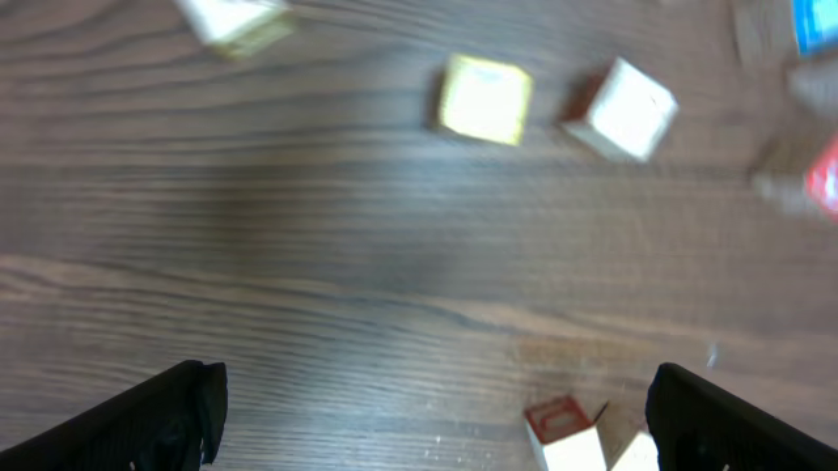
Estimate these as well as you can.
### A tight bounding box around the white cube at [623, 118] must grow to also include the yellow-faced cube at [487, 89]. Which side edge has to be pushed outward, the left or right one? Answer in JSON.
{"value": "left"}

### Going to the yellow-faced cube at [487, 89] after the white cube at [623, 118], would the gripper head left or right? Answer in JSON.
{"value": "left"}

